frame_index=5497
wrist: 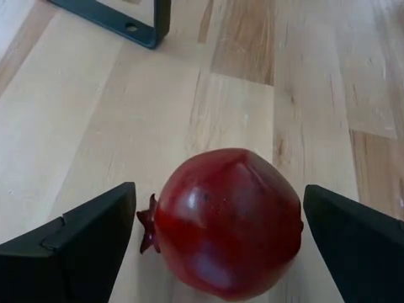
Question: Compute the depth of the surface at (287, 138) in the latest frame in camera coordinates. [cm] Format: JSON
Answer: {"answer_cm": 14.4}

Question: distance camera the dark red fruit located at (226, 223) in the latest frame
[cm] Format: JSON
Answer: {"answer_cm": 7.4}

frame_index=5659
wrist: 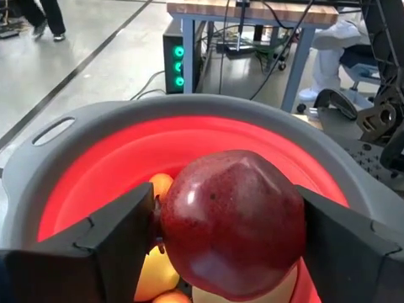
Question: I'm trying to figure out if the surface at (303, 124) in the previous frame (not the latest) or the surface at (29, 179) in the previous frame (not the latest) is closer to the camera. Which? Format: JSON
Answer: {"answer": "surface at (29, 179) in the previous frame (not the latest)"}

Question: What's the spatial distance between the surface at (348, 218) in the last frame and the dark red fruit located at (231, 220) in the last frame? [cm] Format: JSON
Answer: {"answer_cm": 3.3}

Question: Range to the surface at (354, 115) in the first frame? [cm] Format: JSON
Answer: {"answer_cm": 16.0}

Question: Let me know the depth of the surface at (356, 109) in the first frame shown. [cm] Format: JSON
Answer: {"answer_cm": 16.3}

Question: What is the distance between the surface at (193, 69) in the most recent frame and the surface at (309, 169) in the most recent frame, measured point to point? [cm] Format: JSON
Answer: {"answer_cm": 143.5}

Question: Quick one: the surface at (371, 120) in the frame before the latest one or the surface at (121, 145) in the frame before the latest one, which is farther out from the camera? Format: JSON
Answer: {"answer": "surface at (371, 120) in the frame before the latest one"}

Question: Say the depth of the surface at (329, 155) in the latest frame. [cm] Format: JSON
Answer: {"answer_cm": 17.8}

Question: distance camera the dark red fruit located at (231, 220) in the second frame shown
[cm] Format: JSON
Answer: {"answer_cm": 7.2}

